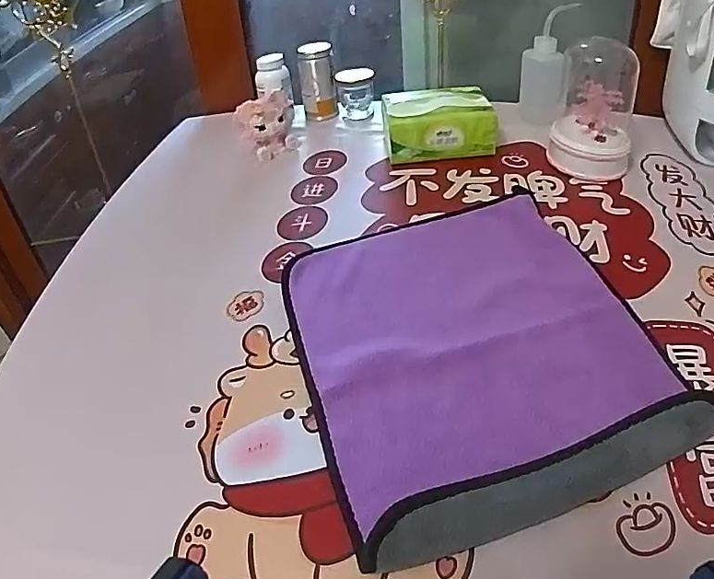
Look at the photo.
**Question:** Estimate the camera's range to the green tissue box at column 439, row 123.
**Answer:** 66.6 centimetres.

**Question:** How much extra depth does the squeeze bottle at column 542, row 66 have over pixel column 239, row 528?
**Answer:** 34.6 centimetres.

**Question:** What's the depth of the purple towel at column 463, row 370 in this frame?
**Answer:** 44.0 centimetres.

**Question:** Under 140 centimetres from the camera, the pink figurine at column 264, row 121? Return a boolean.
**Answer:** True

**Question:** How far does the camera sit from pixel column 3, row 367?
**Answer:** 53.2 centimetres.

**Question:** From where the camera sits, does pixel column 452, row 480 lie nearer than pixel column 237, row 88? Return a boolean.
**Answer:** True

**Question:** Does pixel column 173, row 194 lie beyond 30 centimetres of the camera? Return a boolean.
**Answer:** True

